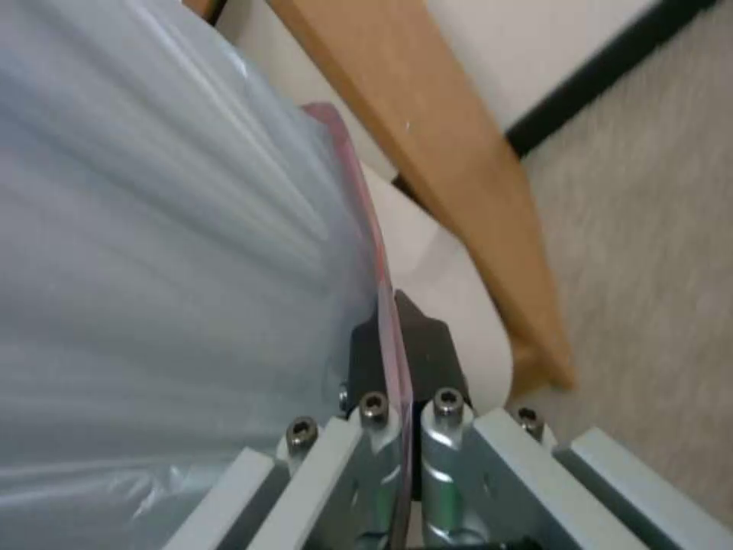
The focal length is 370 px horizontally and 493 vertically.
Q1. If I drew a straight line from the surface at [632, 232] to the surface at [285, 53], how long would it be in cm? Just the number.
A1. 43.0

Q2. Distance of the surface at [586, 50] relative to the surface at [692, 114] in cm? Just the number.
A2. 18.5

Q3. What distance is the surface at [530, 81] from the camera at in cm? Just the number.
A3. 62.0

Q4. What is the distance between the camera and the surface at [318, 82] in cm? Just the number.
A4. 27.0

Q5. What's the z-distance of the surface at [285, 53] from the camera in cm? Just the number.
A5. 26.2

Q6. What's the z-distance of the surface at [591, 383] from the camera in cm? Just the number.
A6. 40.1

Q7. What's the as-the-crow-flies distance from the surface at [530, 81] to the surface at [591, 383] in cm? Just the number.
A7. 40.1

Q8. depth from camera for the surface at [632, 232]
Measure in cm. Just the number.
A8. 44.6

